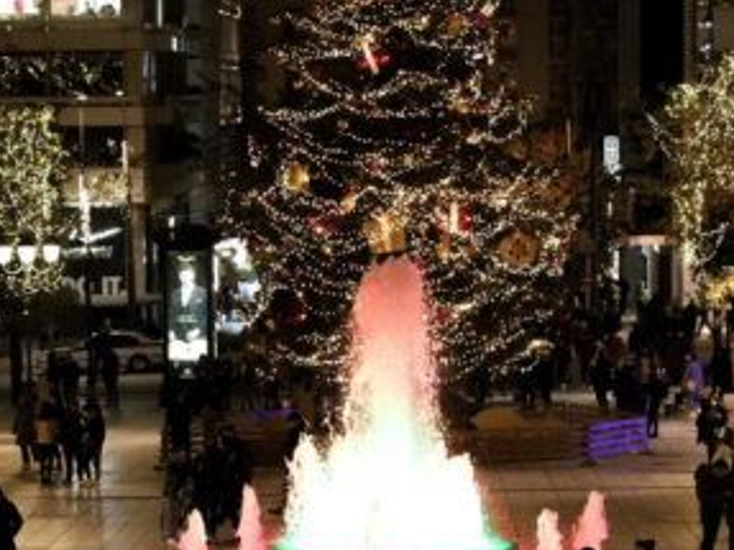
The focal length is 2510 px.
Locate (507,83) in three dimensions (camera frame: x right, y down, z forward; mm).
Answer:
(2614, -3566, 46772)

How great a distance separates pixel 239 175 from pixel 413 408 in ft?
87.0

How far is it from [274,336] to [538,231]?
17.1ft

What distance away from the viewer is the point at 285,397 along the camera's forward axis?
46.9m

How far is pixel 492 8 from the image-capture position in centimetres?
4564

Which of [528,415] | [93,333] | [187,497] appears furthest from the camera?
[93,333]

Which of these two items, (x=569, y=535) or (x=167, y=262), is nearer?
(x=569, y=535)

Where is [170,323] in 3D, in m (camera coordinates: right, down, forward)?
(-3.99, 0.98, 50.93)

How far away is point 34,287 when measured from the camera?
5589 centimetres

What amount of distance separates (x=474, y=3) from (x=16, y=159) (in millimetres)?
17624

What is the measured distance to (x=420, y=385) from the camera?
27.5 meters

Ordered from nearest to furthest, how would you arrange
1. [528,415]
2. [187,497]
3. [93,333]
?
[187,497], [528,415], [93,333]

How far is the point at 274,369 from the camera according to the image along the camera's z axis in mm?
47426

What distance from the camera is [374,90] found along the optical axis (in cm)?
4500

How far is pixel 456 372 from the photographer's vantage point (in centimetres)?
4456

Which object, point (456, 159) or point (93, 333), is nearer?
point (456, 159)

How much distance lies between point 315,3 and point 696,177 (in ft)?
58.1

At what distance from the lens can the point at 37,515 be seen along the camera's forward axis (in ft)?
111

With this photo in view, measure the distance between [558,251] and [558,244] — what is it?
1199mm

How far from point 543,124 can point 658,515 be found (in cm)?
2520

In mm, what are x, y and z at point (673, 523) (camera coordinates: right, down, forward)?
(3908, 3160, 32083)

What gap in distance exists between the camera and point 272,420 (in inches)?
1641

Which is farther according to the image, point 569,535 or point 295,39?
point 295,39
